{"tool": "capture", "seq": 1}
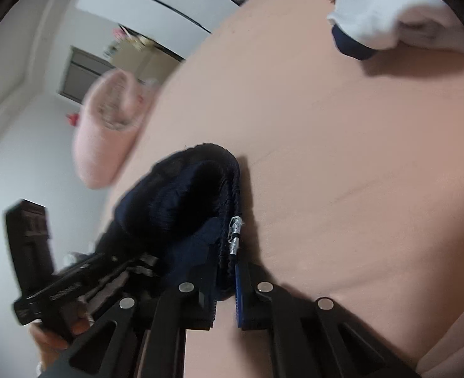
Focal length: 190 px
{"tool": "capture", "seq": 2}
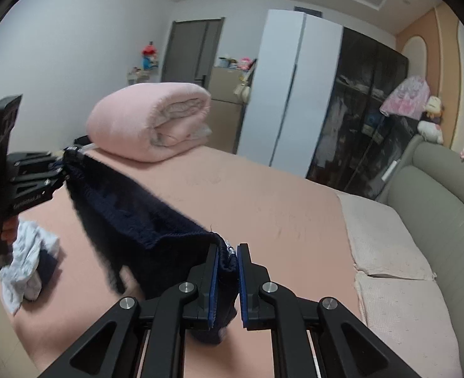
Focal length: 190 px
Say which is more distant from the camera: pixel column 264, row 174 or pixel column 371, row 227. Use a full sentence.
Of pixel column 264, row 174 and pixel column 371, row 227, the one with the larger depth is pixel column 264, row 174.
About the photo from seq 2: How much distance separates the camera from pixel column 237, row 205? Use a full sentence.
The camera is separated from pixel column 237, row 205 by 0.79 metres.
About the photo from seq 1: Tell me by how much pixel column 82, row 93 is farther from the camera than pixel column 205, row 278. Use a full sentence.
From the camera, pixel column 82, row 93 is more distant than pixel column 205, row 278 by 2.12 metres.
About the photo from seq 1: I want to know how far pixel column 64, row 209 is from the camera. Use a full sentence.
Looking through the camera, pixel column 64, row 209 is about 1.65 metres away.
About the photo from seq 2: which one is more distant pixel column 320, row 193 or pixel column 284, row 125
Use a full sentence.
Of pixel column 320, row 193 and pixel column 284, row 125, the one farther from the camera is pixel column 284, row 125.
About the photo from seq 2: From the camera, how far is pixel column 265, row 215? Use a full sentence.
The distance from the camera to pixel column 265, row 215 is 0.75 metres.
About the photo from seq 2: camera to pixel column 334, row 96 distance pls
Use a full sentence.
The range from the camera to pixel column 334, row 96 is 1.58 metres.
